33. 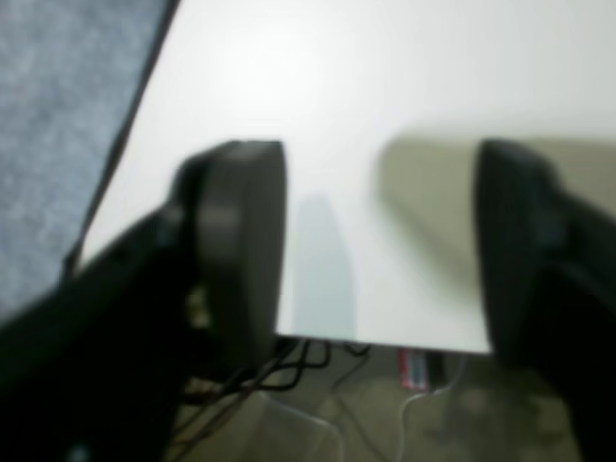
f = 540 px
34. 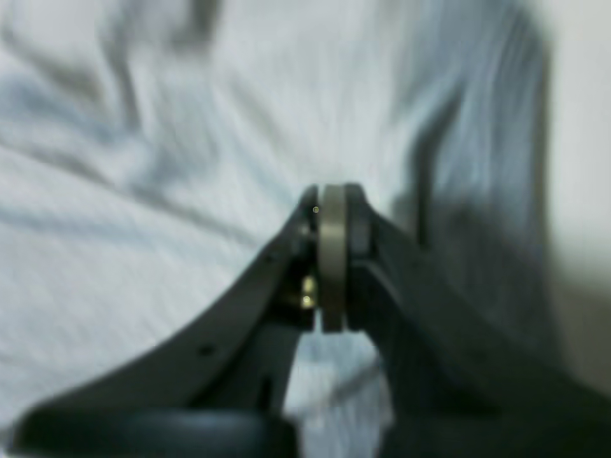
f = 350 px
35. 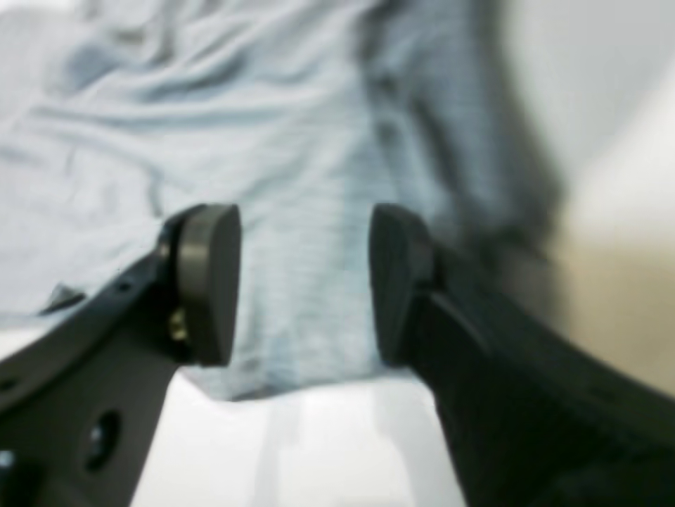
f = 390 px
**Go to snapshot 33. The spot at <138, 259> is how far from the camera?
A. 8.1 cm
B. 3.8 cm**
A

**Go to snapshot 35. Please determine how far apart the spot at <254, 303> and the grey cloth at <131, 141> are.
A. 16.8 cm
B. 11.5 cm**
A

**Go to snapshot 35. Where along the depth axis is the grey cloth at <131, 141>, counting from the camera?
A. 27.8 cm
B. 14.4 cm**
A

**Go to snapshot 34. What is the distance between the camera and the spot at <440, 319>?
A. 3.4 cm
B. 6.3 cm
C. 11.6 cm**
B

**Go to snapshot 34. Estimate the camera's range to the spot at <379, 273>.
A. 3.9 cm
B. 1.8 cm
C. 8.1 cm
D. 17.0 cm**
C

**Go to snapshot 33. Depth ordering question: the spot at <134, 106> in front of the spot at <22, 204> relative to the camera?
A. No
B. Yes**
B

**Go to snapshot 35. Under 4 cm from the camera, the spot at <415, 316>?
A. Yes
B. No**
B

